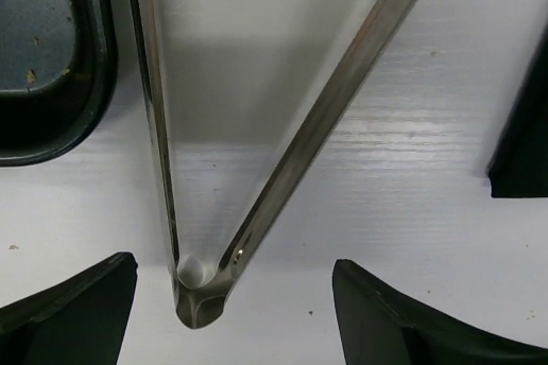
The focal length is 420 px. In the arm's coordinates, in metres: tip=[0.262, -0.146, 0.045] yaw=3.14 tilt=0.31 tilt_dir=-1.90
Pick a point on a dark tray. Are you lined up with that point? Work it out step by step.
Dark tray: pixel (13, 65)
Going straight down, the gripper lands at: (226, 209)
Offset right in the image ≈ -0.069 m
Offset up in the image ≈ 0.063 m
Image right, in the arm's axes = (cos(yaw), sin(yaw)) = (cos(3.14), sin(3.14)) = (-1.000, 0.002)
Image up, in the arm's axes = (-sin(yaw), cos(yaw)) = (-0.002, -1.000)
Move = offset right * image right + offset up * image up = -0.069 * (-1.000, 0.002) + 0.063 * (-0.002, -1.000) = (0.069, -0.063) m
New position = tip + move = (0.262, -0.146) + (0.069, -0.063) = (0.331, -0.209) m
Distance to move = sqrt(0.069^2 + (-0.063)^2) = 0.093 m
Lined up (within 0.02 m)? 0.093 >= 0.02, so no
